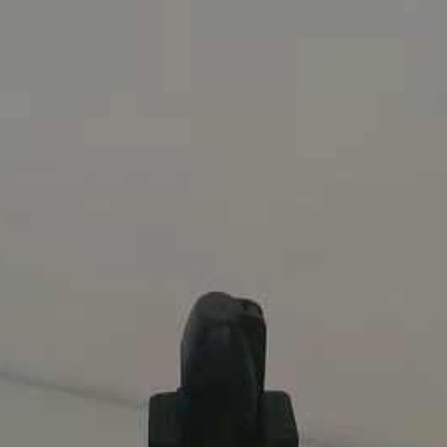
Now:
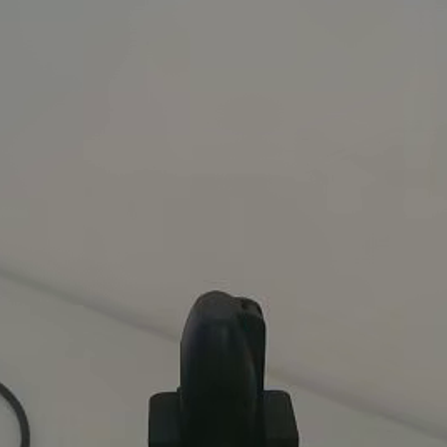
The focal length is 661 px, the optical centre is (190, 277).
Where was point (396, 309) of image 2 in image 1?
[320, 358]
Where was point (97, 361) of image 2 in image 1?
[82, 442]
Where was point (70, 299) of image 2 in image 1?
[47, 387]
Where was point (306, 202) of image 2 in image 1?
[233, 283]
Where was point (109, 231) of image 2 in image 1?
[72, 325]
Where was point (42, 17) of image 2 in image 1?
out of view
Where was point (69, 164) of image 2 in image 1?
[28, 274]
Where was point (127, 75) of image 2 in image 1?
[68, 196]
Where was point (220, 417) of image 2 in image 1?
moved
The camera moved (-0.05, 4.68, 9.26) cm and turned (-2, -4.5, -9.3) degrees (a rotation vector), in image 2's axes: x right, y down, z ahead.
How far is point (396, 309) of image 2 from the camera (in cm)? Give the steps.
In image 1: (320, 358)
Lens distortion: small
With the camera's turn undone = (320, 358) rotated by (2, 4.5, 9.3) degrees = (361, 360)
Parallax in y = 360 - 309 = 51 px
Pixels from centre = 360 - 277 = 83 px
Depth = (focal length × move down - pixels from centre × move ahead) / parallax = (661 × 4.68 - 83 × 9.26) / 51 = (3093.48 - 768.58) / 51 = 2324.9 / 51 = 45.6 cm
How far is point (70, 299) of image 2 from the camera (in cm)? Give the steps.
In image 1: (47, 387)
Lens distortion: small
With the camera's turn undone = (47, 387) rotated by (2, 4.5, 9.3) degrees = (87, 342)
Parallax in y = 342 - 299 = 43 px
Pixels from centre = 342 - 277 = 65 px
Depth = (focal length × move down - pixels from centre × move ahead) / parallax = (661 × 4.68 - 65 × 9.26) / 43 = (3093.48 - 601.9) / 43 = 2491.58 / 43 = 57.9 cm
